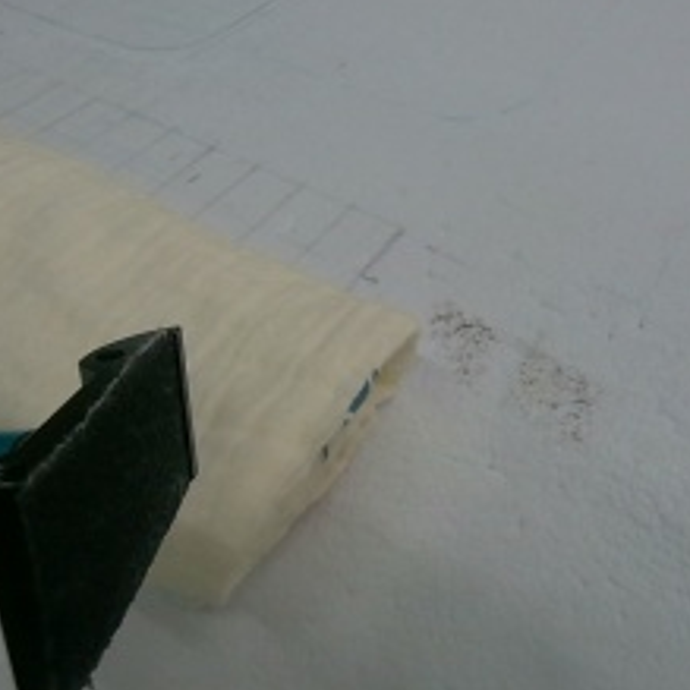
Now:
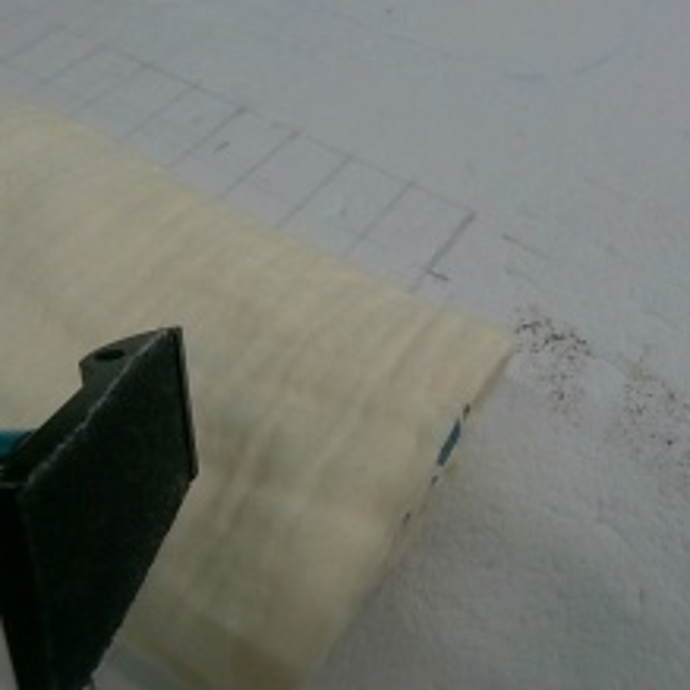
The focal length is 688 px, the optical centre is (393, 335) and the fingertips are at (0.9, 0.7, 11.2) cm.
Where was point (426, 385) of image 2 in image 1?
[344, 355]
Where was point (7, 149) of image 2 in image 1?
[19, 180]
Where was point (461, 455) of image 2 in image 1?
[376, 414]
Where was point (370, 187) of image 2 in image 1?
[317, 209]
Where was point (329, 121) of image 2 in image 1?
[285, 157]
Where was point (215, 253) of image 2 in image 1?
[186, 261]
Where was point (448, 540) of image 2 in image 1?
[365, 482]
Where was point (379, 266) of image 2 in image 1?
[321, 272]
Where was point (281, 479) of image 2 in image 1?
[229, 421]
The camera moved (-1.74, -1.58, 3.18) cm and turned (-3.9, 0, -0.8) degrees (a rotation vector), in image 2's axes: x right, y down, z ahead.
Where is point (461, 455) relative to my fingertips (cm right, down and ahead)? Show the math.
Match in image 1: (376, 414)
Lens distortion: small
With the camera's turn undone = (376, 414) rotated by (3.9, 0, 0.8) degrees = (375, 367)
Parallax in y = 367 - 455 = -88 px
Pixels from centre = 367 - 335 = 32 px
Depth = (focal length * move down - pixels from centre * move ahead) / parallax = (688 * (-1.58) - 32 * 3.18) / (-88) = (-1087.04 - 101.76) / (-88) = -1188.8 / (-88) = 13.5 cm
Right of the camera = (x - centre x) * depth / focal length = (461 - 393) * 13.5 / 688 = 1.3 cm
Down from the camera = (y - centre y) * depth / focal length = (455 - 335) * 13.5 / 688 = 2.4 cm
From the fingertips = (right, down, depth) - fingertips = (1.3, 2.4, 13.5) - (0.9, 0.7, 11.2) = (0.4, 1.7, 2.3) cm
Between the fingers? no
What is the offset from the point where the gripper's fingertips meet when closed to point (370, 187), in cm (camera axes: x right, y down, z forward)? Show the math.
Match in image 1: (317, 209)
Lens distortion: small
With the camera's turn undone = (317, 209) rotated by (3.9, 0, 0.8) degrees = (318, 159)
Parallax in x = 318 - 370 = -52 px
Pixels from centre = 318 - 393 = -75 px
Depth = (focal length * move right - pixels from centre * move ahead) / parallax = (688 * (-1.74) - (-75) * 3.18) / (-52) = (-1197.12 - (-238.5)) / (-52) = -958.62 / (-52) = 18.4 cm
Right of the camera = (x - centre x) * depth / focal length = (370 - 393) * 18.4 / 688 = -0.6 cm
Down from the camera = (y - centre y) * depth / focal length = (187 - 335) * 18.4 / 688 = -4.0 cm
From the fingertips = (right, down, depth) - fingertips = (-0.6, -4.0, 18.4) - (0.9, 0.7, 11.2) = (-1.5, -4.7, 7.2) cm
Between the fingers? no
